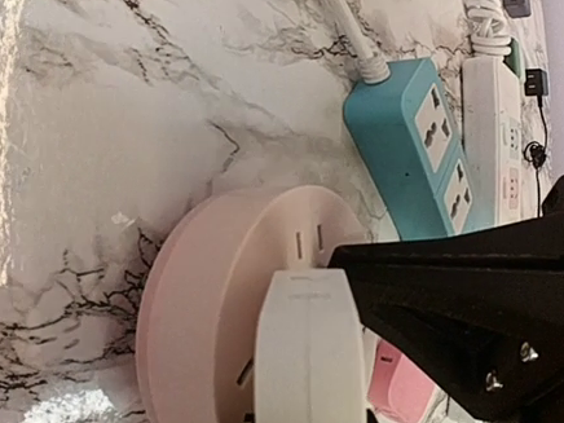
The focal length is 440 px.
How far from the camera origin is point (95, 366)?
4.56 inches

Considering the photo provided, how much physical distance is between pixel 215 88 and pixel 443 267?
9.4 cm

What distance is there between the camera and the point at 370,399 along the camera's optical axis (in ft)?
0.729

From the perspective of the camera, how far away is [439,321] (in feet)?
0.440

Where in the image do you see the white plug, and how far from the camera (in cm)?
[309, 380], 6.0 cm

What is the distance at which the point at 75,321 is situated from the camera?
0.112m

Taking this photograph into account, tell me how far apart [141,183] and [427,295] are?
89 mm

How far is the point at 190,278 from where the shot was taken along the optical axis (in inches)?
4.11

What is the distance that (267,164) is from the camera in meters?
0.164

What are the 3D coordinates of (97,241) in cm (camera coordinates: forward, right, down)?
(11.7, -5.2, 0.9)

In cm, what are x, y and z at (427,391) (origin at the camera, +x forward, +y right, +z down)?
(25.0, 9.0, 11.4)

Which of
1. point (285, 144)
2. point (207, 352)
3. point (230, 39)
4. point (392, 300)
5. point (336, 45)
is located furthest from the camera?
point (336, 45)

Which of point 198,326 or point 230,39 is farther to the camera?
point 230,39

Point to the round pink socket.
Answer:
(212, 322)

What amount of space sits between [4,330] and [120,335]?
3.6 cm

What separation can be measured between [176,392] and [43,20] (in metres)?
0.102

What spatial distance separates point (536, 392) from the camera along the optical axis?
0.107m

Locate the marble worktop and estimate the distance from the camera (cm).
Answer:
(82,76), 11.0 cm

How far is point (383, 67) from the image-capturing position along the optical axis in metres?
0.193

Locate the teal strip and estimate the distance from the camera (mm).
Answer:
(426, 148), 195 mm

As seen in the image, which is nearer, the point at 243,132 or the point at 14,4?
the point at 14,4
